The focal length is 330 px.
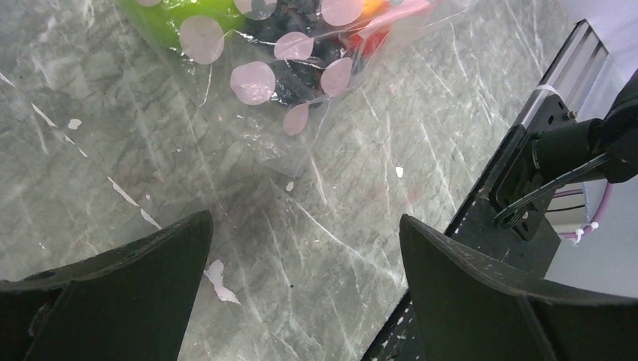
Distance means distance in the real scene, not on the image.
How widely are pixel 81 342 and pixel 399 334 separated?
0.809 feet

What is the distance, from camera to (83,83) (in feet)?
0.660

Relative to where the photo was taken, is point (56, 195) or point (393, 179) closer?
point (56, 195)

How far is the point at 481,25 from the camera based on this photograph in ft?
1.264

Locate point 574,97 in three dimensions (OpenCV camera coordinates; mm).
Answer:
(354, -118, 444)

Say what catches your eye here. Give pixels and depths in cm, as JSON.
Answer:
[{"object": "black base rail", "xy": [481, 226], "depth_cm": 32.4}]

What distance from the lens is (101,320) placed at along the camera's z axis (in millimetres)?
74

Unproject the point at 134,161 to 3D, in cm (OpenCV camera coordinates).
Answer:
(-11.7, -1.4, 20.6)

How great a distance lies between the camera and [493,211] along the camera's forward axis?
1.097 feet

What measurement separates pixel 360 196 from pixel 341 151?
4.1cm

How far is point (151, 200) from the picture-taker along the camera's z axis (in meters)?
0.207

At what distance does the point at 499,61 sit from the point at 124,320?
44.6 centimetres

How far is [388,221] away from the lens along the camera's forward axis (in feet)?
0.920

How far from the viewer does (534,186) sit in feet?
1.160

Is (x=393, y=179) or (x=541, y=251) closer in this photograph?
(x=393, y=179)

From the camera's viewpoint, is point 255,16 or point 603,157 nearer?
point 255,16

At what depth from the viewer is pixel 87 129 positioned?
0.651 ft

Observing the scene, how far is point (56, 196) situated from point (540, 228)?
43.5cm
